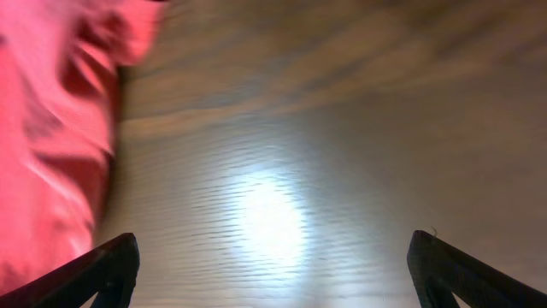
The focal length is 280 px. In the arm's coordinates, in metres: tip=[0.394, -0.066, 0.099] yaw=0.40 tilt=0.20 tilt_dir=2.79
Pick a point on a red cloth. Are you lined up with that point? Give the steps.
Red cloth: at (69, 38)
Where the gripper would land: (294, 156)
Error right in the image ≈ -0.166 m
Error up in the image ≈ 0.082 m
Image right, in the arm's axes = (cos(yaw), sin(yaw)) = (cos(0.40), sin(0.40)) = (0.921, 0.389)
Image up, in the arm's axes = (-sin(yaw), cos(yaw)) = (-0.389, 0.921)
Move = error right × image right + error up × image up = -0.166 × (0.921, 0.389) + 0.082 × (-0.389, 0.921) = (-0.185, 0.011) m
New position = tip + move = (0.394, -0.066) + (-0.185, 0.011) = (0.209, -0.055) m
Distance to move = √((-0.185)² + 0.011²) = 0.185 m
Lined up (within 0.02 m)? 0.185 ≥ 0.02, so no
